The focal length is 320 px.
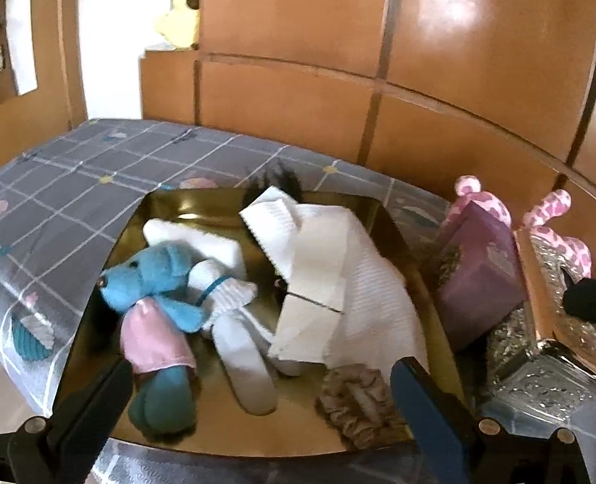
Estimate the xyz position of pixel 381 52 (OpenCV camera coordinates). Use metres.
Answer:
(0.149, -0.321, 0.454)

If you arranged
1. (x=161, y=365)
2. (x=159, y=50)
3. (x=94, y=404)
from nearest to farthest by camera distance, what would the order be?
(x=94, y=404)
(x=161, y=365)
(x=159, y=50)

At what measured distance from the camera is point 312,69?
51.8 centimetres

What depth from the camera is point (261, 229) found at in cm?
24.8

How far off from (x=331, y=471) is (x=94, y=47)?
192.1cm

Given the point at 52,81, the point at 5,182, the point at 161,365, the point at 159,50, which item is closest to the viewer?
the point at 161,365

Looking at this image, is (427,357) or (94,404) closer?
(94,404)

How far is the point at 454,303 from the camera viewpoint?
0.241m

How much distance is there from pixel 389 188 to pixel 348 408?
38.1cm

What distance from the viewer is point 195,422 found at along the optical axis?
0.187m

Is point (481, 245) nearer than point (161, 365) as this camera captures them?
No

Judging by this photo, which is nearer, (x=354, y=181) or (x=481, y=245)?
(x=481, y=245)

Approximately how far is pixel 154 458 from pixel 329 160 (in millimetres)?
508

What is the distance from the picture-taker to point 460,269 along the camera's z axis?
0.795 feet

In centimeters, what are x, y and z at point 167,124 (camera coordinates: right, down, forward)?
(-29.1, -27.5, 64.2)

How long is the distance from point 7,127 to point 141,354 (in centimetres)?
170.5

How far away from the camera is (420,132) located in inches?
19.92

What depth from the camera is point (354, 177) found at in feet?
1.663

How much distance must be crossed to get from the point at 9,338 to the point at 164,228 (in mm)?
205

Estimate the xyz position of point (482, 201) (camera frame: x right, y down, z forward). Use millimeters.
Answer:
(218, -50, 323)

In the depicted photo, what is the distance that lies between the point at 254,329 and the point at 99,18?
177.8 centimetres

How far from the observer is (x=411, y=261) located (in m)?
0.282

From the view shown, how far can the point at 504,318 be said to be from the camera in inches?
9.09
